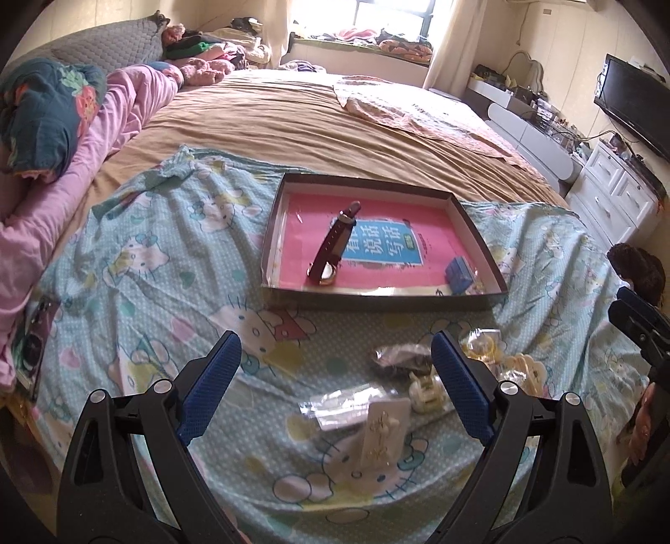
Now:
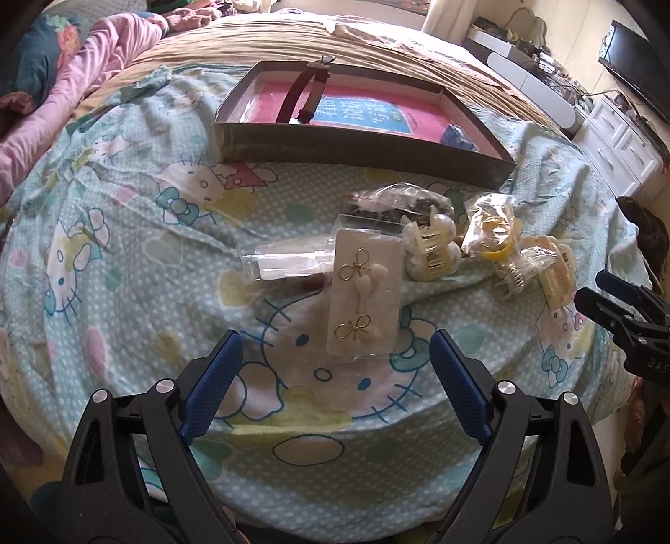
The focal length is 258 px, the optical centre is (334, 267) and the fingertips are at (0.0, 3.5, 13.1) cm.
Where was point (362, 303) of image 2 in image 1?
[382, 441]
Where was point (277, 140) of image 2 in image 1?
[316, 301]
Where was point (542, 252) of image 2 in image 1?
[516, 375]
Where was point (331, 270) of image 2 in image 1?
[364, 422]
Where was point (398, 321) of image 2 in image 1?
[404, 443]
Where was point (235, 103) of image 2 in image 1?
[271, 243]
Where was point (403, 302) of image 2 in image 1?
[407, 432]
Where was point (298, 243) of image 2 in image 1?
[340, 399]
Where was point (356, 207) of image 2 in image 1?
[379, 366]
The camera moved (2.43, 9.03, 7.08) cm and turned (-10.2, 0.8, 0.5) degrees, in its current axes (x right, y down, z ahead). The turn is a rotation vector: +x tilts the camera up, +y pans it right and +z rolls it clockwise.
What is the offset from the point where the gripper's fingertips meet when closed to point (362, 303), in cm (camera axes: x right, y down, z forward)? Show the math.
Match in image 1: (382, 441)
Lens distortion: too large to triangulate
Depth by eye ≈ 12.6 cm
Right of the camera = (x − centre x) × depth ÷ focal length = (362 − 334) × 12.6 ÷ 258 = 1.4 cm
Down from the camera = (y − centre y) × depth ÷ focal length = (303 − 267) × 12.6 ÷ 258 = 1.8 cm
Offset = (right, down, depth) − fingertips = (1.4, 1.8, 12.6) − (0.0, 3.5, 13.1) = (1.4, -1.7, -0.5) cm
Between the fingers? maybe
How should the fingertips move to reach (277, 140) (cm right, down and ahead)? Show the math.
Match in image 1: (316, 301)
Lens distortion: too large to triangulate
Depth by eye ≈ 18.7 cm
Right of the camera ≈ -4.6 cm
Down from the camera ≈ -10.2 cm
Offset = (right, down, depth) − fingertips = (-4.6, -10.2, 18.7) − (0.0, 3.5, 13.1) = (-4.6, -13.7, 5.6) cm
Between the fingers? no
